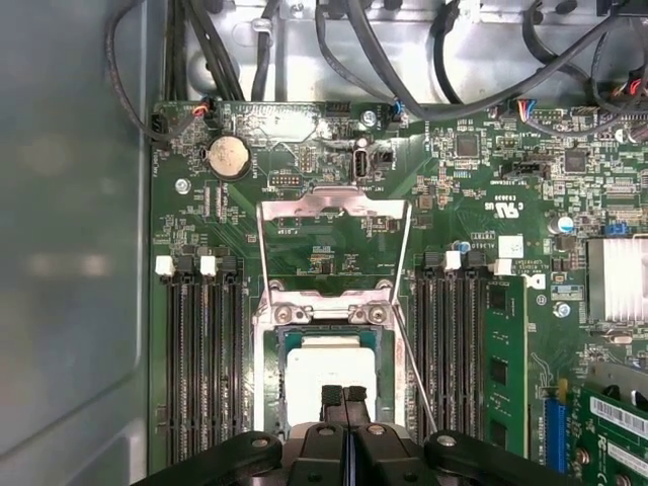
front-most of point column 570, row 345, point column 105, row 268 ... point column 105, row 268
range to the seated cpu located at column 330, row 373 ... 193 millimeters
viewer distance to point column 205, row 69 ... 220 millimeters
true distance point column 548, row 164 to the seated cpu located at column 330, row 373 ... 156 millimeters
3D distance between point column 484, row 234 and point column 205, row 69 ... 175 millimeters
